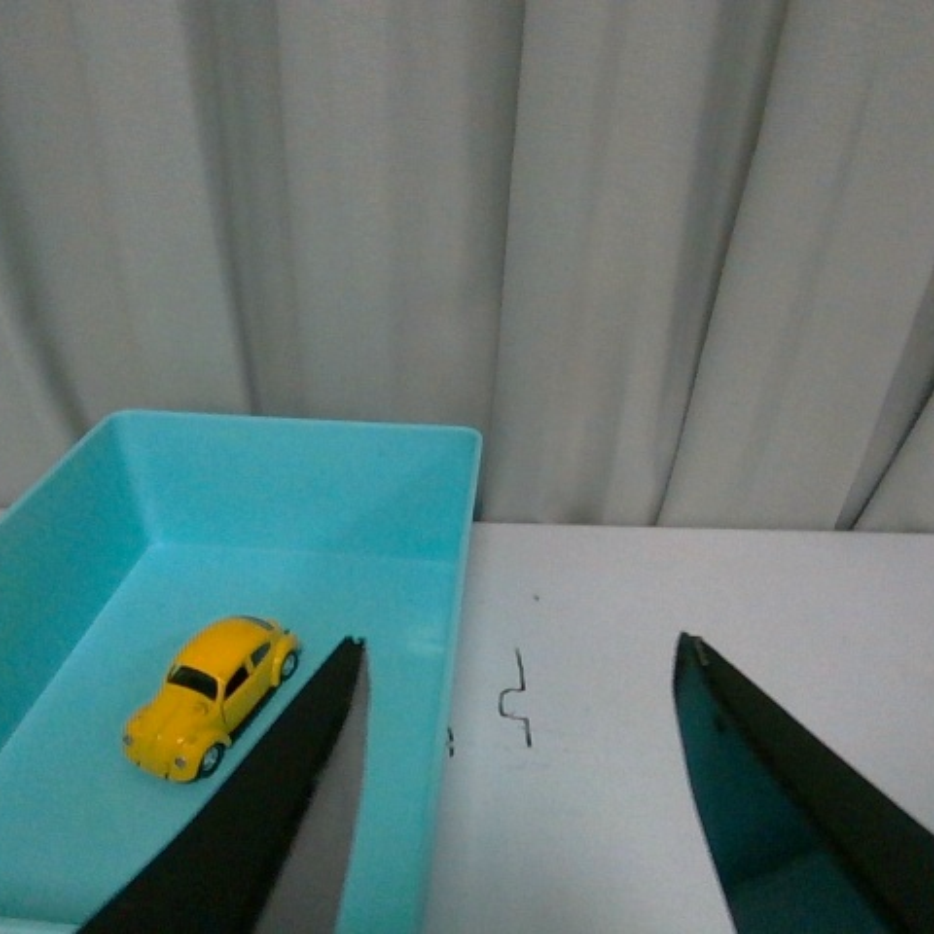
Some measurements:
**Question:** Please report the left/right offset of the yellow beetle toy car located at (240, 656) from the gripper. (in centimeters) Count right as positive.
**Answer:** -11.0

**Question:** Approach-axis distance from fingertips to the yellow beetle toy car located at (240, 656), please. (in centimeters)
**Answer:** 22.3

